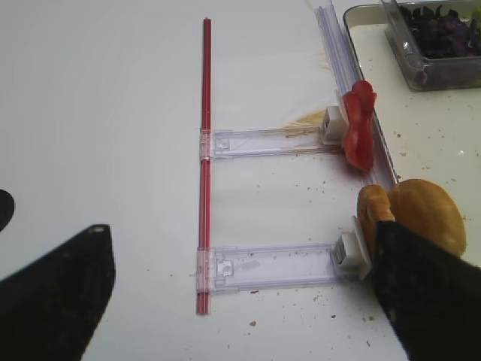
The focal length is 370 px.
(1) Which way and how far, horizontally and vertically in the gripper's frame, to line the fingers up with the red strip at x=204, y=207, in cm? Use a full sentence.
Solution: The gripper should go 3.5 cm to the left and 10.4 cm down.
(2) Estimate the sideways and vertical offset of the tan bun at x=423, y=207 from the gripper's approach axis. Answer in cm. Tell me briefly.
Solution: You'd move 13.1 cm to the right and 5.7 cm down.
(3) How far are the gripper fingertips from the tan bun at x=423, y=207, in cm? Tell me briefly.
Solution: It's 19.5 cm.
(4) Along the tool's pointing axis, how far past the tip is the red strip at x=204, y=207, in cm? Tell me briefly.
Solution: It's 22.2 cm.
